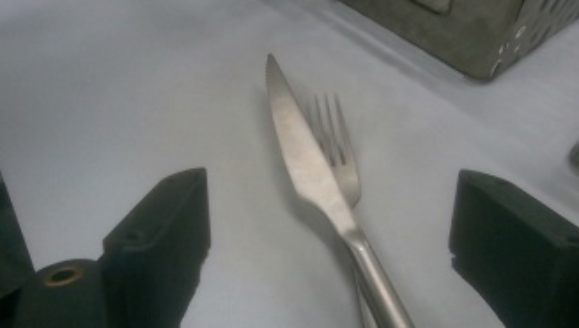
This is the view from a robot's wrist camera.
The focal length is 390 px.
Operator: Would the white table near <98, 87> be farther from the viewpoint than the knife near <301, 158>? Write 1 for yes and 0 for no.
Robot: 1
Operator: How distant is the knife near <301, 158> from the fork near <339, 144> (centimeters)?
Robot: 3
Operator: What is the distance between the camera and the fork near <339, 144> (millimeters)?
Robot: 216
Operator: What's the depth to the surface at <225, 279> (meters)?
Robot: 0.18
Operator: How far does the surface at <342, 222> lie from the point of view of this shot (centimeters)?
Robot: 17
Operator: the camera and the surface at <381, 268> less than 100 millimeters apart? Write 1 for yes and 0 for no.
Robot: 0
